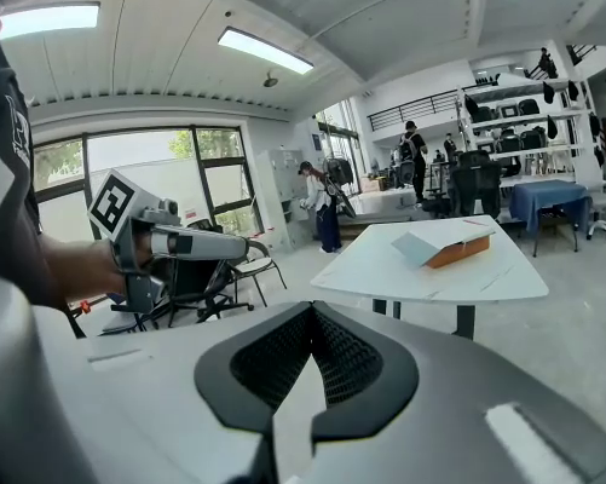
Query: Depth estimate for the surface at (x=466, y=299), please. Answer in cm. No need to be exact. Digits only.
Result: 34
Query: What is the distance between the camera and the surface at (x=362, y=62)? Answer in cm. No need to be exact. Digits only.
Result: 196
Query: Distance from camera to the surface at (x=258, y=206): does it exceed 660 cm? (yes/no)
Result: no
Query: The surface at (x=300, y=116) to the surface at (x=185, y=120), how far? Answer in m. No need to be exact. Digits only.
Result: 2.39
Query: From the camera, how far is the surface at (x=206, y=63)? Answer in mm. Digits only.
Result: 1447
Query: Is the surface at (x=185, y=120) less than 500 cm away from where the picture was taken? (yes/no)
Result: yes
